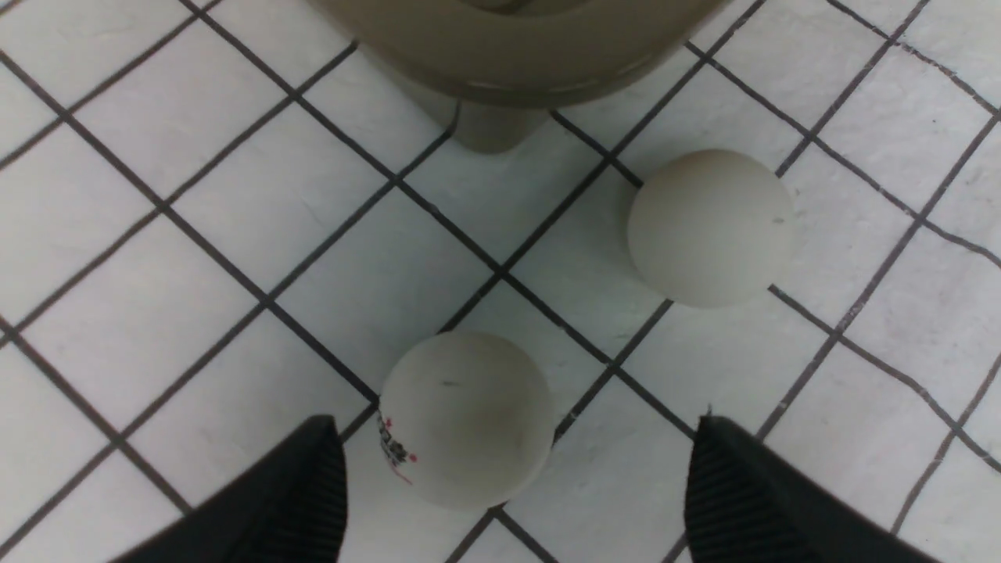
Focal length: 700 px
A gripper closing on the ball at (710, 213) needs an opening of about 0.040 metres.
